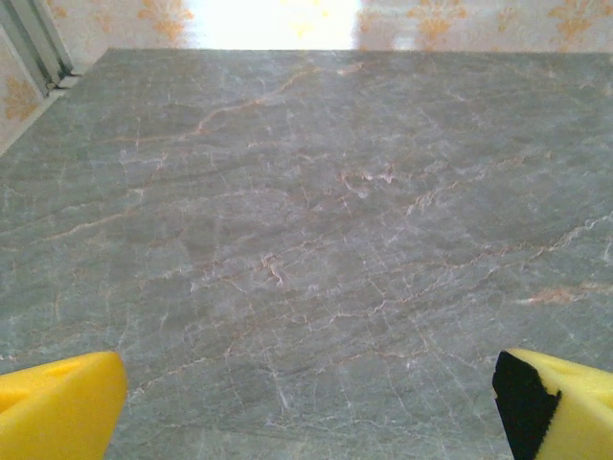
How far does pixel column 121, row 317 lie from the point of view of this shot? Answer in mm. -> Approx. 198 millimeters
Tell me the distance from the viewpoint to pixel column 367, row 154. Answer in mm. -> Approx. 286 millimeters
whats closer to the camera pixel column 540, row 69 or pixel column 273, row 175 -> Pixel column 273, row 175
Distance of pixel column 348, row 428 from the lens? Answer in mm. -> Approx. 160 millimeters
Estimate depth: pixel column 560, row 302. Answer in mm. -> Approx. 198 millimeters
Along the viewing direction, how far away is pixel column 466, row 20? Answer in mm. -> Approx. 389 millimeters
